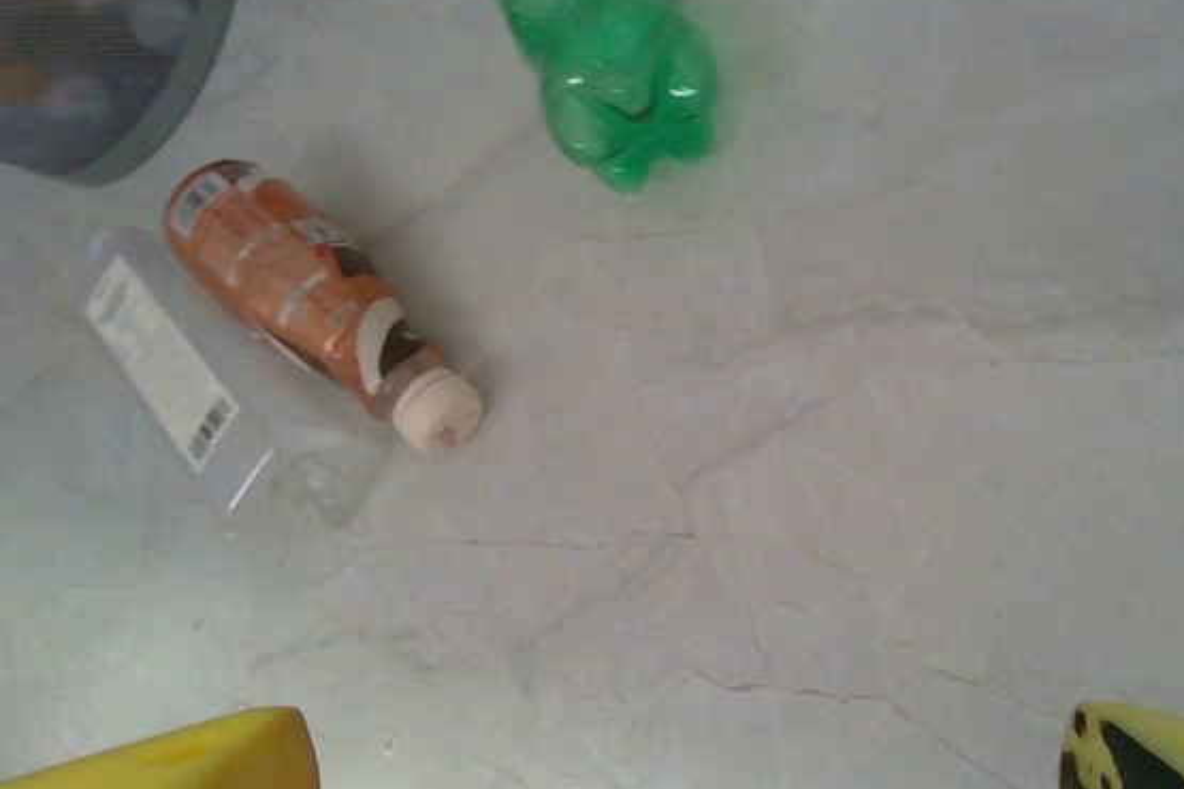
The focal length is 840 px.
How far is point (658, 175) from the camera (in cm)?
31.9
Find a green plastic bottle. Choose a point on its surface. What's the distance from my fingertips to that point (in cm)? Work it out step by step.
Where the fingertips would meet: pixel (686, 749), depth ≈ 9.3 cm
Green plastic bottle: pixel (628, 69), depth ≈ 27.2 cm
Forward = object depth - fingertip depth = 27.2 - 9.3 = 17.9 cm
Right of the fingertips ≈ -1.6 cm
Down from the fingertips ≈ -15.4 cm
Total distance = √(forward² + right² + down²) = √(17.9² + (-1.6)² + (-15.4)²) = 23.7 cm
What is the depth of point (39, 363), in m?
0.51
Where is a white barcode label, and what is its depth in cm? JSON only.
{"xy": [182, 389], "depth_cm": 34.1}
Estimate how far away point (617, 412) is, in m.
0.31
